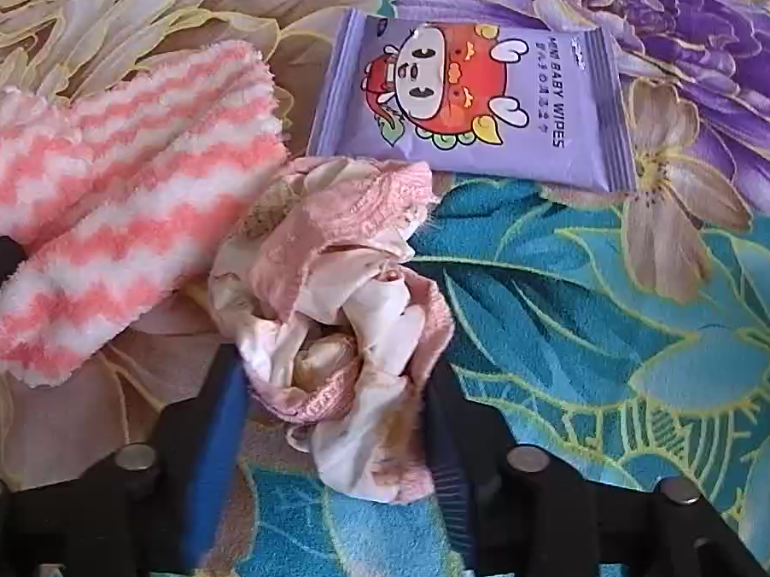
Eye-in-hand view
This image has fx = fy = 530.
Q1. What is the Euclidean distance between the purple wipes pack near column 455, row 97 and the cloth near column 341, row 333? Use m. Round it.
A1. 0.08

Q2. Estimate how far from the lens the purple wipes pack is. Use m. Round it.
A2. 0.16

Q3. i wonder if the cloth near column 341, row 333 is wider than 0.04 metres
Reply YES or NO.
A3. YES

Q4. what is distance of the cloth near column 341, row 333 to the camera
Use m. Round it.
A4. 0.12

